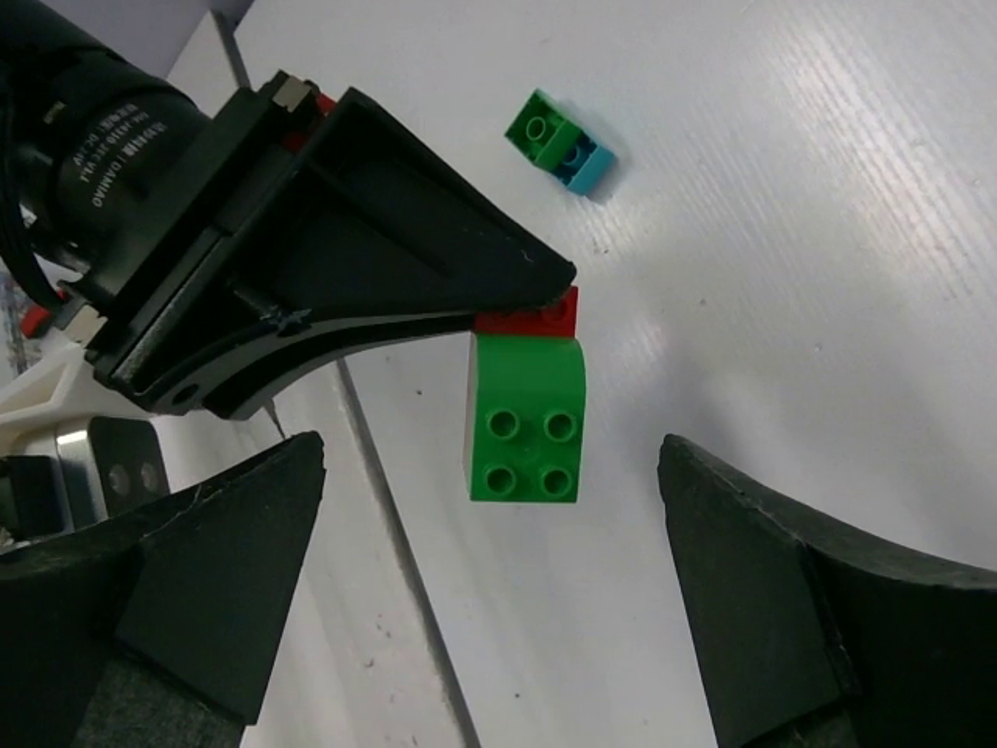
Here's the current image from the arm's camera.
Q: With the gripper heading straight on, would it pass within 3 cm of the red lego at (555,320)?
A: Yes.
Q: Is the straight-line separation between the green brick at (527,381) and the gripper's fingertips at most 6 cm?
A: Yes.
